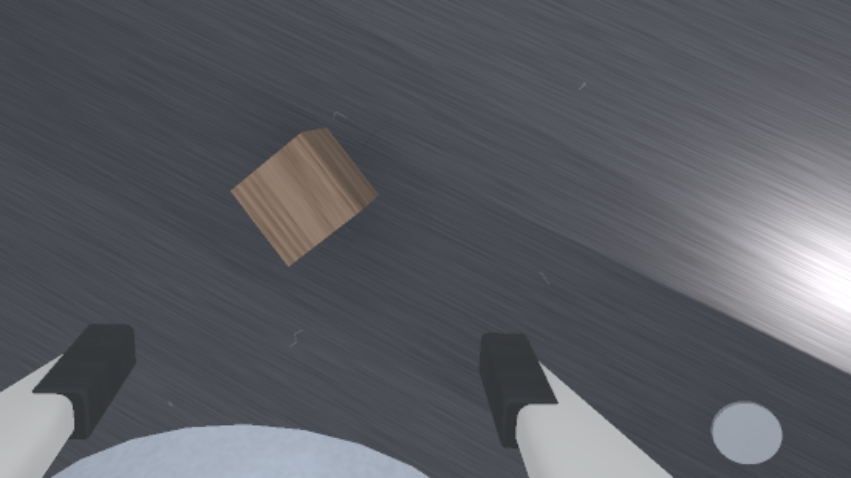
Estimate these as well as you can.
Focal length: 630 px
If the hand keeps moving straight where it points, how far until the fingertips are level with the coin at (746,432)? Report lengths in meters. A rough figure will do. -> Roughly 0.07 meters ahead of the tips.
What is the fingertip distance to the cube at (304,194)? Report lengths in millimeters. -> It's 82 millimeters.
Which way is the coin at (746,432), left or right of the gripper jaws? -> The coin at (746,432)? right.
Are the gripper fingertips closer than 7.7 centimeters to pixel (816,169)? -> no
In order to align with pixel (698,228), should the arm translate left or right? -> The answer is right.
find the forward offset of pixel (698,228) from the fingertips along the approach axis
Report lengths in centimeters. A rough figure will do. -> About 9 centimeters.
